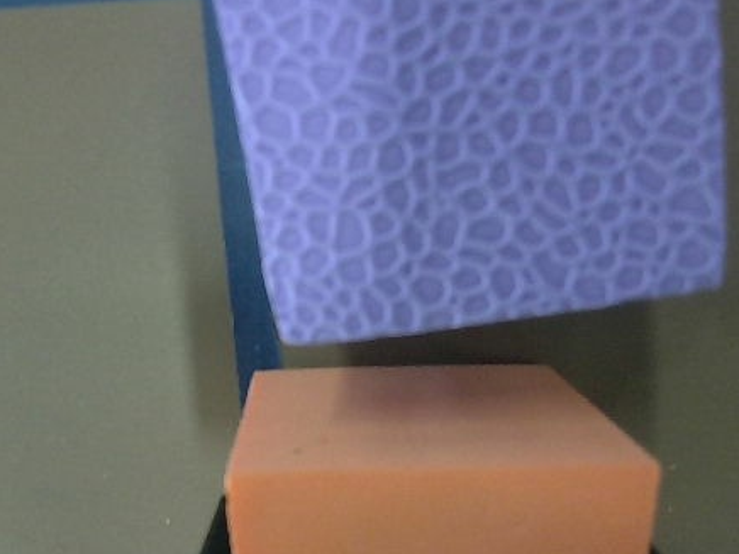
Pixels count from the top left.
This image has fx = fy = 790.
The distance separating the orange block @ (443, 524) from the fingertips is 46 millimetres.
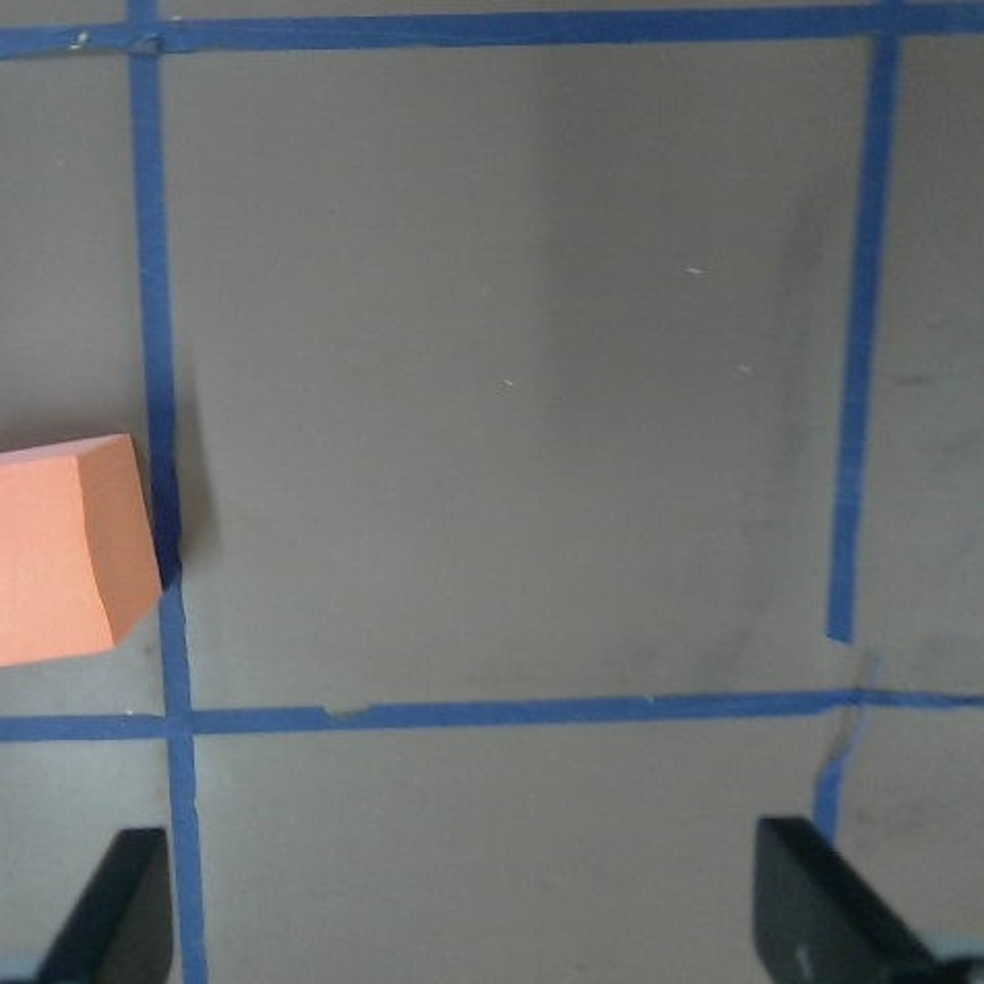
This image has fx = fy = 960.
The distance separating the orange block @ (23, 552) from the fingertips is 177 millimetres.
